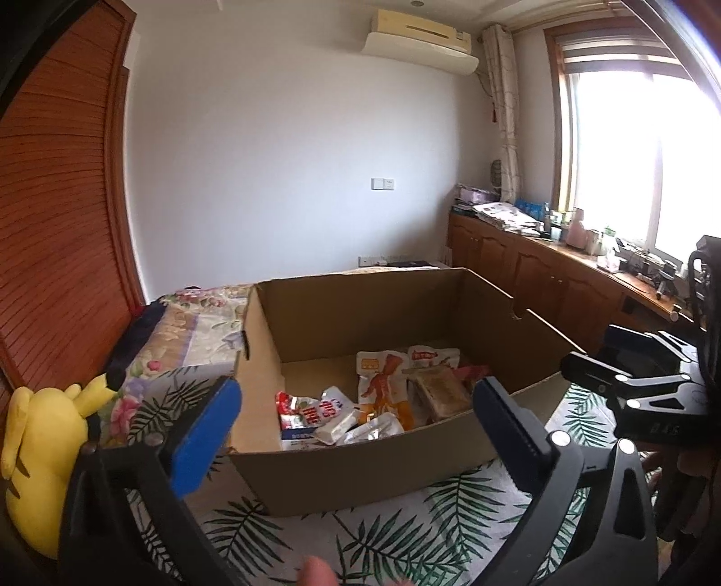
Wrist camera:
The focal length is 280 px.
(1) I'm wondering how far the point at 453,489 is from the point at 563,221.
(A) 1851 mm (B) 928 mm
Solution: A
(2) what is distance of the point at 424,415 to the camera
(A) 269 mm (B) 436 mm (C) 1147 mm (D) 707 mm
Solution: A
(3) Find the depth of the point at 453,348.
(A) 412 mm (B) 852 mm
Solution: A
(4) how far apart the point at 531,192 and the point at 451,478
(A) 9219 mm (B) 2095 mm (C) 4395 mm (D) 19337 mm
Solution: B
